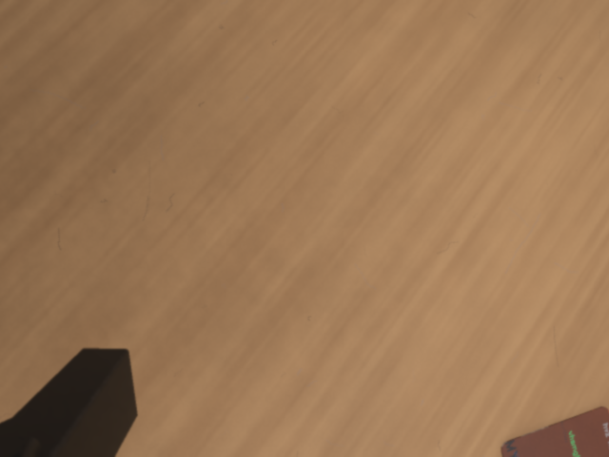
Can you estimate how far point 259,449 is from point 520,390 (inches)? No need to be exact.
4 inches

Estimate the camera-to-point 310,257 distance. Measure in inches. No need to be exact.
8 inches

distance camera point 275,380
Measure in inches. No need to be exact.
7 inches

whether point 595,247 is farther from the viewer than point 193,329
yes

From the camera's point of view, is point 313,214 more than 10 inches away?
no

